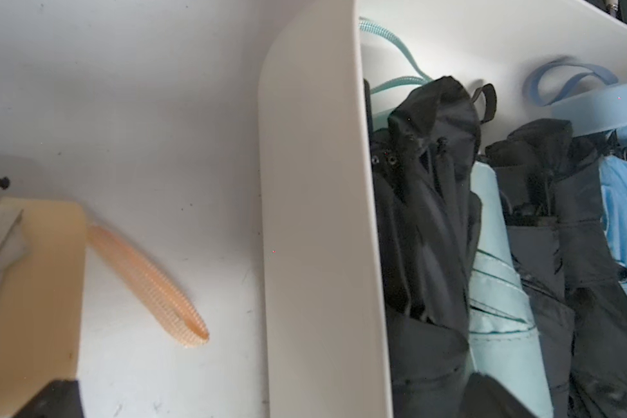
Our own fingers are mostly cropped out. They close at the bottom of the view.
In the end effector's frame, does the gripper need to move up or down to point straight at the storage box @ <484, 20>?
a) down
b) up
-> b
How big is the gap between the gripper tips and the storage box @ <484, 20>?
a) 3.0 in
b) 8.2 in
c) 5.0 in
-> b
